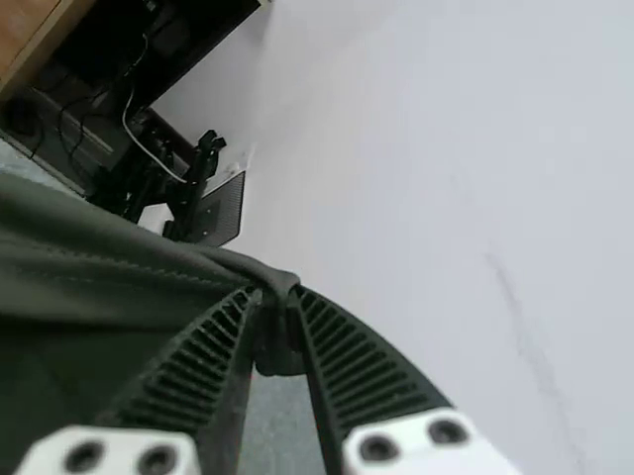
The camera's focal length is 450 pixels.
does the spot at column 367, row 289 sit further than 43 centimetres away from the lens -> yes
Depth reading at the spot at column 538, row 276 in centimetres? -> 45.9
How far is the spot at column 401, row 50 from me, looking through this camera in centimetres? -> 76.6
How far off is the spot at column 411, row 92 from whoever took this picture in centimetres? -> 70.6
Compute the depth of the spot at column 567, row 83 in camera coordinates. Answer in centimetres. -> 52.6
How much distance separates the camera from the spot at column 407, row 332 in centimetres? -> 54.0
